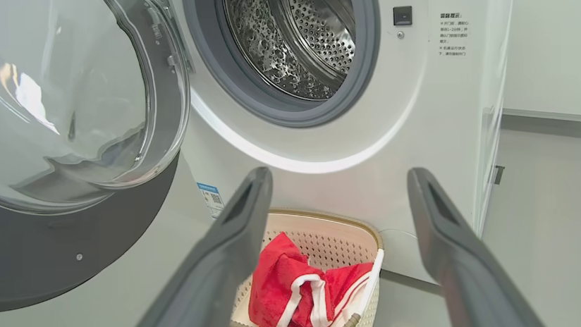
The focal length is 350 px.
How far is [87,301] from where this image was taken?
0.78 meters

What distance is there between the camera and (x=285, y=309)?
1.706 ft

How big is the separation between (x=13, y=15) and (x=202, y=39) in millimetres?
267

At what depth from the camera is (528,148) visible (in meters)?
0.89

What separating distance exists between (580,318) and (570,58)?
2.104 ft

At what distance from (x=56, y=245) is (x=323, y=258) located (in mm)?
405

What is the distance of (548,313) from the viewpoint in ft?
1.65

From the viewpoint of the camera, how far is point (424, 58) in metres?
0.40

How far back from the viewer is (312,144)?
0.56m

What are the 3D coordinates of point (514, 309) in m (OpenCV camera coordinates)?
(0.042, 0.028, 0.060)

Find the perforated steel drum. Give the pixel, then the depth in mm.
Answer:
(297,12), 507 mm

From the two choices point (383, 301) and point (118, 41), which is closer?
point (118, 41)

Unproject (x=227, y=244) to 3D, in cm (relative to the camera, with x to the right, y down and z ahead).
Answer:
(-1.5, 2.0, 8.4)

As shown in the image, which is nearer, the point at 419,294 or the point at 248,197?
the point at 248,197

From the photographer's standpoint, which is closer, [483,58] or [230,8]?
[483,58]

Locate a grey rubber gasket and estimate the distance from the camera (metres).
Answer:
(362, 34), 0.433 metres

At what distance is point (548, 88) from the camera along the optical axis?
2.781 ft

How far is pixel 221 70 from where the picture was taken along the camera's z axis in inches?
23.11

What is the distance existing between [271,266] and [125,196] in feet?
0.73
